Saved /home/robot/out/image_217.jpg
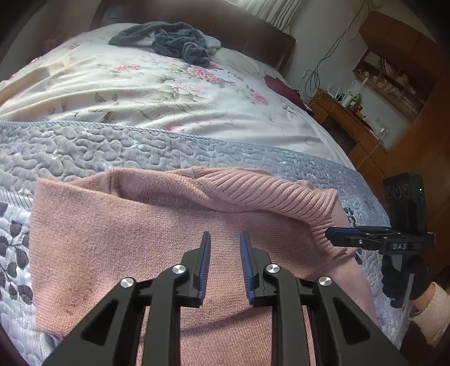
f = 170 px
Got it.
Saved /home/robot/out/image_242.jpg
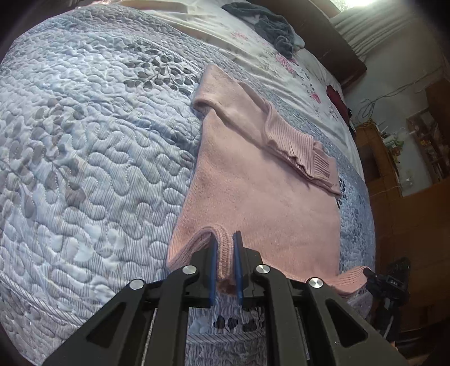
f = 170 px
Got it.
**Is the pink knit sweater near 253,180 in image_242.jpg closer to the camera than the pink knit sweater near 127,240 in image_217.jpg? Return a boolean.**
false

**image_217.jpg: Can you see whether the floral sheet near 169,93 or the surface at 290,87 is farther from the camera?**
surface at 290,87

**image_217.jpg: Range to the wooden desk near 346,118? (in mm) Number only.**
1448

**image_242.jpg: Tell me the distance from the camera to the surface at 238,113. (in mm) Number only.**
329

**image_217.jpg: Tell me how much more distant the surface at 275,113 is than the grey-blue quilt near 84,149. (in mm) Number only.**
433

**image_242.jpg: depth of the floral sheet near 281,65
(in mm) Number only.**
664

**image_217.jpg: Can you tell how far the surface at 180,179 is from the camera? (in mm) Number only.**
199

